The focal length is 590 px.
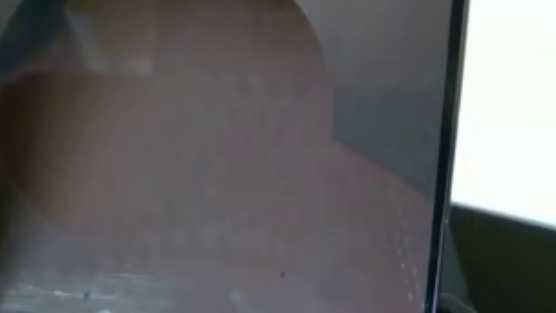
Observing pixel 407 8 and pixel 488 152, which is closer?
pixel 407 8

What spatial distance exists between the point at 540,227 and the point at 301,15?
2.344ft

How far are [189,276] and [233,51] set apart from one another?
0.035 m

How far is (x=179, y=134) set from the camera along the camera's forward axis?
3.28 inches

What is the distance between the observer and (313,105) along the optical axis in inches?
3.30

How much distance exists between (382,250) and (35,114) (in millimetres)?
55

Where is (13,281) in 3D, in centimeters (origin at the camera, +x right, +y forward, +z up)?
(-4.1, 8.6, -1.9)

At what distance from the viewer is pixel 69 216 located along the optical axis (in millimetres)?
85

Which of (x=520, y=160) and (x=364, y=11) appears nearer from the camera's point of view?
(x=364, y=11)

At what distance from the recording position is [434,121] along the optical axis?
0.086m

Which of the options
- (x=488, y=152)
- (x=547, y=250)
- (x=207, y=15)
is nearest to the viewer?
(x=207, y=15)

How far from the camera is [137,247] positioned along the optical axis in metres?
0.088

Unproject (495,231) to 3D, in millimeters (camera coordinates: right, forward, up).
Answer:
(370, 1083, -127)

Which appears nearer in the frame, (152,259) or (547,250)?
(152,259)

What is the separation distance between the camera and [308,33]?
8.1 cm

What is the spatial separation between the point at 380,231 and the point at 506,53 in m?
0.614

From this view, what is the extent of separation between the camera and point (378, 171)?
0.287 feet

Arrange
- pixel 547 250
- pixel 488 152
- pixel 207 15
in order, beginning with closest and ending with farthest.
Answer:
pixel 207 15, pixel 488 152, pixel 547 250

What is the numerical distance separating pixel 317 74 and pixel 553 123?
0.597 metres

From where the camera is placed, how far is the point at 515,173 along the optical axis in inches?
27.96

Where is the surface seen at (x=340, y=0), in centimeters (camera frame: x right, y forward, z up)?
(0.8, 8.0, 2.1)

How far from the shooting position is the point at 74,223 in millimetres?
86
